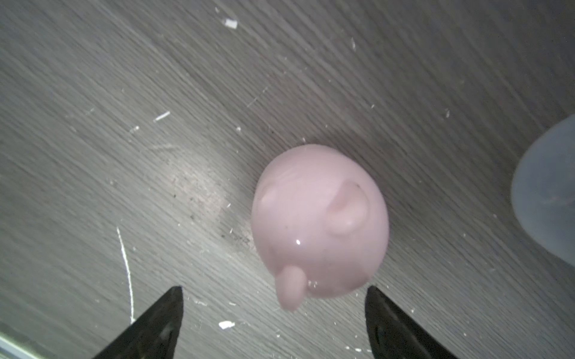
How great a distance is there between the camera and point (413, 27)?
95mm

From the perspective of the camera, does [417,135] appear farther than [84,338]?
No

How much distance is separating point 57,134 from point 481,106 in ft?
0.75

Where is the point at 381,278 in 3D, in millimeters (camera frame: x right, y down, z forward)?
(68, 59, 130)

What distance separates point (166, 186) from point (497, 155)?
0.19 metres

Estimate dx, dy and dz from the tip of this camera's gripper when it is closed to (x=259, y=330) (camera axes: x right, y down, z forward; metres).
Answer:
(-0.013, 0.049, 0.049)

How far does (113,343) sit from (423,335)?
10.2 centimetres

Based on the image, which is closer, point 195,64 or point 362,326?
point 195,64

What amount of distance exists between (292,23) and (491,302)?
20.1 cm

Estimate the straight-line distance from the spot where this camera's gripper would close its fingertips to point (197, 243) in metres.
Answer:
0.06

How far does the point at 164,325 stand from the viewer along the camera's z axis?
0.08 meters

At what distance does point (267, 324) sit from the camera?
0.467 ft

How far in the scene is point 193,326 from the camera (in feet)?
0.47

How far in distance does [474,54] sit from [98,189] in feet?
0.70

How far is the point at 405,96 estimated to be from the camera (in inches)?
4.05

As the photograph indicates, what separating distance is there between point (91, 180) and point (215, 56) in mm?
99

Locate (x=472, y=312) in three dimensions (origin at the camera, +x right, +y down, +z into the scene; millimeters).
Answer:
(132, 82, 135)

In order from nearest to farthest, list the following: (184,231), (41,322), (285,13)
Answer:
(285,13) → (184,231) → (41,322)

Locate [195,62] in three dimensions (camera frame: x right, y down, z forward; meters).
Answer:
(-0.041, -0.056, 0.102)

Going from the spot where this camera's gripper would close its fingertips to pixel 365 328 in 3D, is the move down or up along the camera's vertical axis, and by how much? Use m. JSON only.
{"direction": "down", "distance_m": 0.046}

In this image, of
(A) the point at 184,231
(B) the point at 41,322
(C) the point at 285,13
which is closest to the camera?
(C) the point at 285,13

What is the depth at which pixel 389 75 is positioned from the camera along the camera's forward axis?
0.330 feet

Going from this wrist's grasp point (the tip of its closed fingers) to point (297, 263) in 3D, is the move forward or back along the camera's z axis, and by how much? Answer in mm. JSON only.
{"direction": "back", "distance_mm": 23}

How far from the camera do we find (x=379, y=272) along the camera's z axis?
129 mm

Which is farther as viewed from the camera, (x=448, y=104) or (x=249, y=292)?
(x=249, y=292)

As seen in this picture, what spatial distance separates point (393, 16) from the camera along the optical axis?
94mm

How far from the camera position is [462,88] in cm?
10.1
